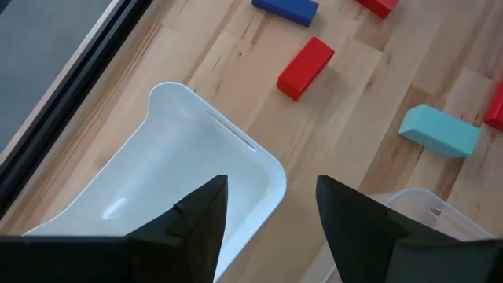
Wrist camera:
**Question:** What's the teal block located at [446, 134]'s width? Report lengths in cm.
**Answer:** I'd put it at 4.0 cm.

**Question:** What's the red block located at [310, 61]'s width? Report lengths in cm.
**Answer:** I'd put it at 2.9 cm.

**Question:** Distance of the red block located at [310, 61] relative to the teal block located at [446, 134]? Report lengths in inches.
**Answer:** I'd say 6.1 in.

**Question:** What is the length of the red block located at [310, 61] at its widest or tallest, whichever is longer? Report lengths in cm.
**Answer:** About 6.5 cm, I think.

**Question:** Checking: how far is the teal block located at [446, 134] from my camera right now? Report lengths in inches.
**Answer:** Around 10.0 in.

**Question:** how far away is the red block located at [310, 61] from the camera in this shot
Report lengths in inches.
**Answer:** Roughly 10.5 in from the viewpoint.

